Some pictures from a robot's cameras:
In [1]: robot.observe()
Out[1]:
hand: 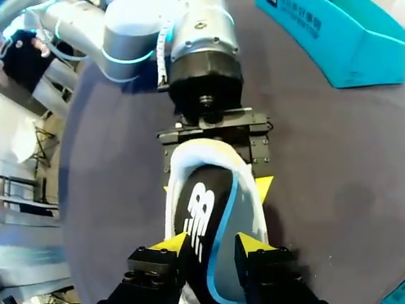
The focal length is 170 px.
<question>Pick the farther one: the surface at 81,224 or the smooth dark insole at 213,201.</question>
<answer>The surface at 81,224</answer>
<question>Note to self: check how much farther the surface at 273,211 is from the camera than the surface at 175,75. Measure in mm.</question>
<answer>60 mm</answer>
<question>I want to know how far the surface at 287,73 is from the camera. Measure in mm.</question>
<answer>253 mm</answer>
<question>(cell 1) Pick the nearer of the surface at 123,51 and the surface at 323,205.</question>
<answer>The surface at 323,205</answer>
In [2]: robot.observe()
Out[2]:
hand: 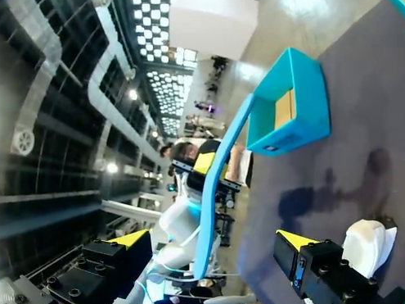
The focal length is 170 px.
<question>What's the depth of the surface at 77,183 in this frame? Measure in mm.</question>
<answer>4462 mm</answer>
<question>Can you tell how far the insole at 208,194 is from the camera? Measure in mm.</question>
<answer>192 mm</answer>
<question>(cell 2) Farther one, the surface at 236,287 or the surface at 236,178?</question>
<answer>The surface at 236,287</answer>
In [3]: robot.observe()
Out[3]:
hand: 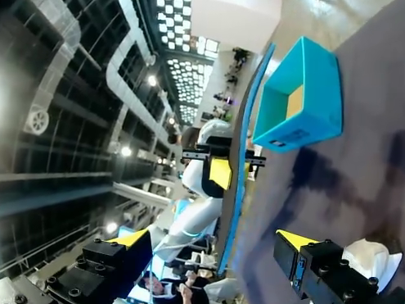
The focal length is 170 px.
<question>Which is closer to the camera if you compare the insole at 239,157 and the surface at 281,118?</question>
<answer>The insole at 239,157</answer>
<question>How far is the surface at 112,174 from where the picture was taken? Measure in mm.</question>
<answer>6129 mm</answer>
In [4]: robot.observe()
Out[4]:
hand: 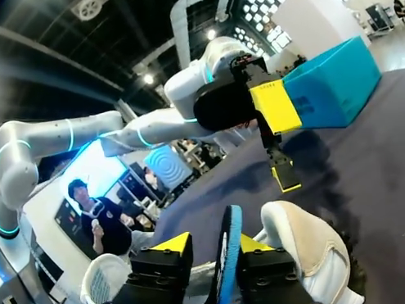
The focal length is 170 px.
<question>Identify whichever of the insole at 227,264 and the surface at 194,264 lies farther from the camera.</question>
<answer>The surface at 194,264</answer>
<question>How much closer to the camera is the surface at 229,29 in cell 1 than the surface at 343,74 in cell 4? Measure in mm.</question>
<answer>53 mm</answer>
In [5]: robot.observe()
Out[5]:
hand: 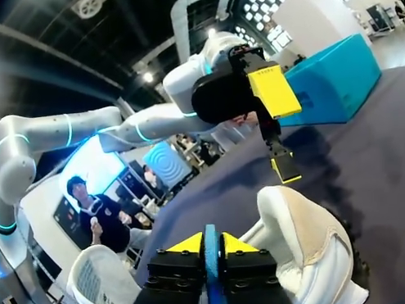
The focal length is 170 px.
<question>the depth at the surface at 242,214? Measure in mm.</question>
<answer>301 mm</answer>
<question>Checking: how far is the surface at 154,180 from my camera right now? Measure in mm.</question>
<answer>4629 mm</answer>
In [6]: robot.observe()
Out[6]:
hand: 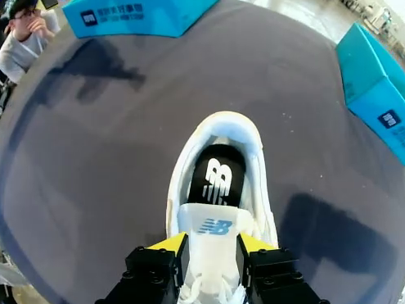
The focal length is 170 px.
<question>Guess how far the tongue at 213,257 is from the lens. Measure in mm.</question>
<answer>115 mm</answer>
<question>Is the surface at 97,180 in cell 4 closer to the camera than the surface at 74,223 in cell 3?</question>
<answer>Yes</answer>
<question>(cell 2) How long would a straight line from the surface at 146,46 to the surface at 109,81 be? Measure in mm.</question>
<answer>2106 mm</answer>
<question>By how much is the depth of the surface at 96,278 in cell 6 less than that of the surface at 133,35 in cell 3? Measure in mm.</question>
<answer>4660 mm</answer>
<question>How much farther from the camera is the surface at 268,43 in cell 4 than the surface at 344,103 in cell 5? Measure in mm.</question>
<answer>5434 mm</answer>
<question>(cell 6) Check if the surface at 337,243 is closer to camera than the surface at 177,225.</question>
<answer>No</answer>
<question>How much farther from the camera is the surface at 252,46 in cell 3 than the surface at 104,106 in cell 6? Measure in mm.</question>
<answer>4887 mm</answer>
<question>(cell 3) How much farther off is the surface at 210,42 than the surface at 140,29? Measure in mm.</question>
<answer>791 mm</answer>
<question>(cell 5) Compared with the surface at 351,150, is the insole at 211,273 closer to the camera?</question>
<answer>Yes</answer>
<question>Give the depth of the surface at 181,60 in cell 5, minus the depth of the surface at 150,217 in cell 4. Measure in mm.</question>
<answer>2987 mm</answer>
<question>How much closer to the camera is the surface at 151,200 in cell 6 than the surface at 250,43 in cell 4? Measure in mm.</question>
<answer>6001 mm</answer>
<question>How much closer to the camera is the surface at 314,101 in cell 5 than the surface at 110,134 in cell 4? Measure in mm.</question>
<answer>196 mm</answer>
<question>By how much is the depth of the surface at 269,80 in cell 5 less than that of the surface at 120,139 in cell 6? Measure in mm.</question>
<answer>135 mm</answer>
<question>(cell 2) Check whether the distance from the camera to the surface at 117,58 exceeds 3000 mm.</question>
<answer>Yes</answer>
